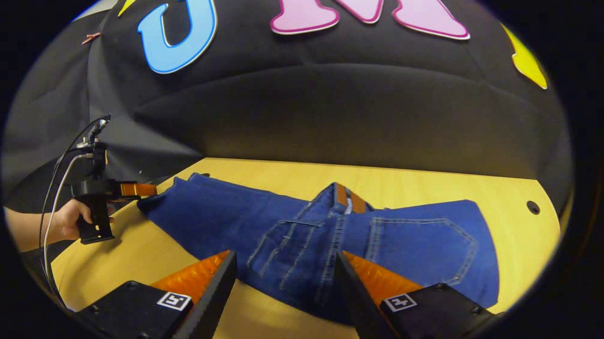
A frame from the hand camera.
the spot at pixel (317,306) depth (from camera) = 15.4 centimeters
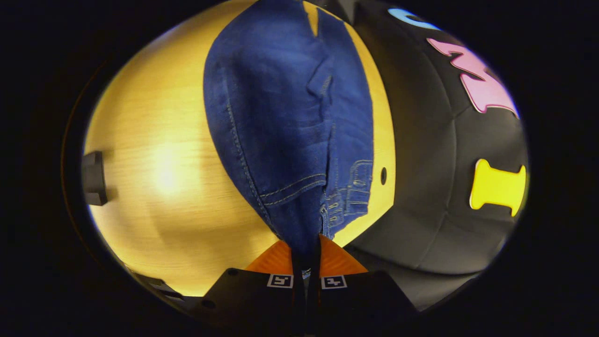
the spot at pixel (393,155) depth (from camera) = 46.2 centimeters
